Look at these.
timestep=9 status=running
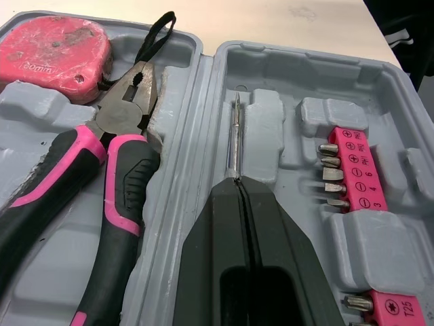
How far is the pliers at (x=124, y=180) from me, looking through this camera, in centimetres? 10.5
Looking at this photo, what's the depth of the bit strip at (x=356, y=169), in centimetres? 12.4
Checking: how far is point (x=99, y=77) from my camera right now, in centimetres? 14.7
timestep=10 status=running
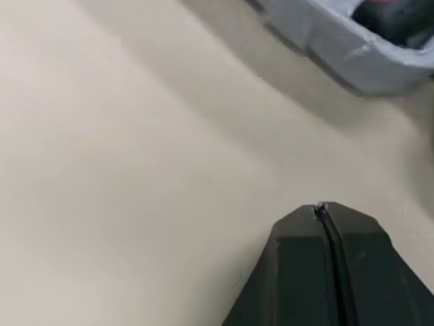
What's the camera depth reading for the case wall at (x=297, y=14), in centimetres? 10.5
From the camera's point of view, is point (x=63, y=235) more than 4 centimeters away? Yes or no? yes
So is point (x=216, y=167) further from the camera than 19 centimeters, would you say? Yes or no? no
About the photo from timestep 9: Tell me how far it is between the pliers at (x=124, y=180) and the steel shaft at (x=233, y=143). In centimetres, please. 5.5
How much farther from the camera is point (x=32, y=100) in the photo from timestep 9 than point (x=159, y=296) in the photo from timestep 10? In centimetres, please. 3.6
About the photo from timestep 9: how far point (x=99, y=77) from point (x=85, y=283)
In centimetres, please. 10.7
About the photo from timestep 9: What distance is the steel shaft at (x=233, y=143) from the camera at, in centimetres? 13.2
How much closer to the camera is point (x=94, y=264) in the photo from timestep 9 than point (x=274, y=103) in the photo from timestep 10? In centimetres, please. 2.3
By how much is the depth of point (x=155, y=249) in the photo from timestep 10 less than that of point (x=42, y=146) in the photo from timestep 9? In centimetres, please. 2.9
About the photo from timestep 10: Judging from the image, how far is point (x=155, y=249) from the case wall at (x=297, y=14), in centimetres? 5.7
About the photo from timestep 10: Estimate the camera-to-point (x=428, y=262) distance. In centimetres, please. 10.6
